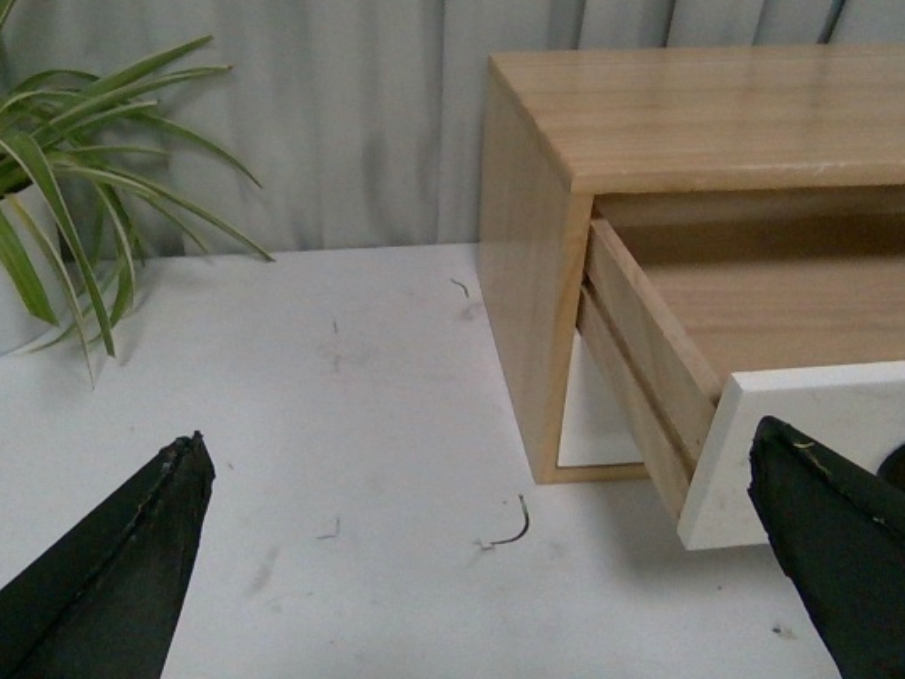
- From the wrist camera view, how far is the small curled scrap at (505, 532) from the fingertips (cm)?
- 32.0 cm from the fingertips.
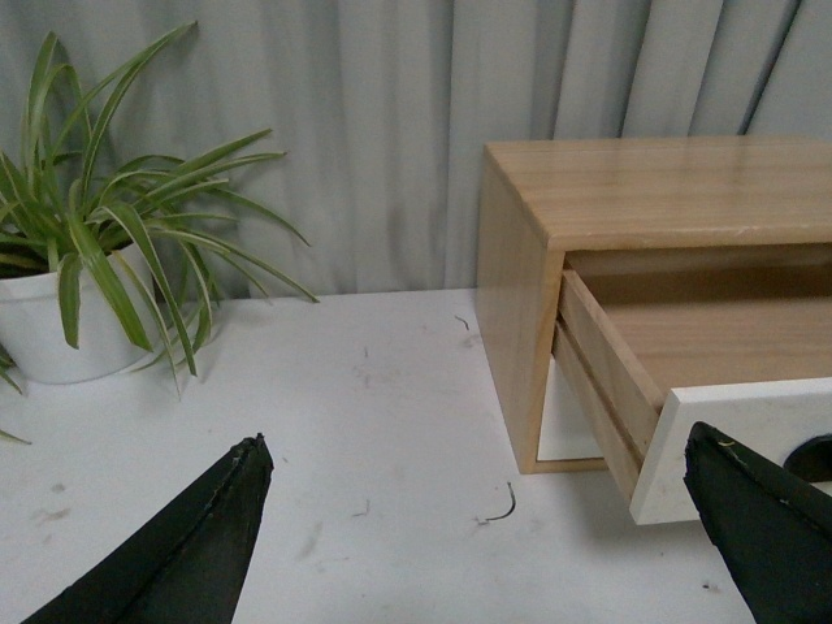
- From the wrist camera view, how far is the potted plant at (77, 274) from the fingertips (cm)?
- 44.8 cm from the fingertips.
